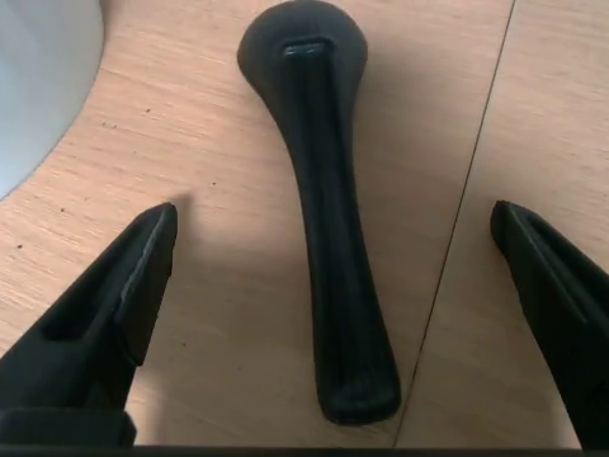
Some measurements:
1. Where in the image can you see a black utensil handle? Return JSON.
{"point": [326, 229]}
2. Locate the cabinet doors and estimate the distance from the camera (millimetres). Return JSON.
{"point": null, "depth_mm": null}
